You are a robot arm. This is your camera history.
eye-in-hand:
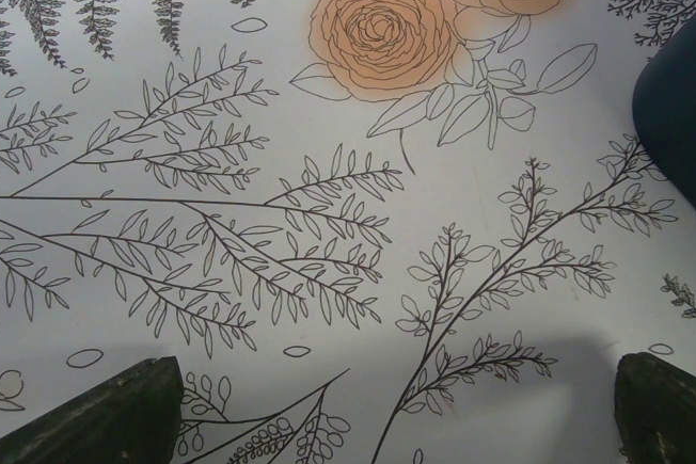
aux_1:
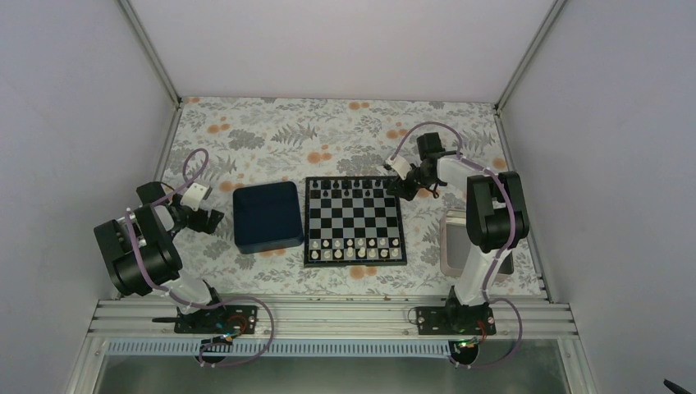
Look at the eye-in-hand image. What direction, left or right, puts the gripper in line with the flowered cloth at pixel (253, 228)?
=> Left
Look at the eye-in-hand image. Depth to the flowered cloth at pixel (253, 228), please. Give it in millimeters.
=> 108 millimeters
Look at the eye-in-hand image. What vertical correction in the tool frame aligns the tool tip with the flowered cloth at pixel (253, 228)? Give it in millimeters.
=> 23 millimeters up
